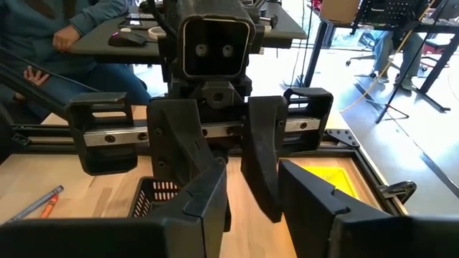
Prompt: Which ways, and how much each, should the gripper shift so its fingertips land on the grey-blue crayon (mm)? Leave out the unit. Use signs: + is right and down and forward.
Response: -332, 195, 226

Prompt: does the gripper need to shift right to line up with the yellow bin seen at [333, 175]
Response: Yes.

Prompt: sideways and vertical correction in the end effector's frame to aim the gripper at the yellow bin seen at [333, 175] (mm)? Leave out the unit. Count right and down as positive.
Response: 171, 172

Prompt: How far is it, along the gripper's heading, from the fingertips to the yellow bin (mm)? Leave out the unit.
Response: 271

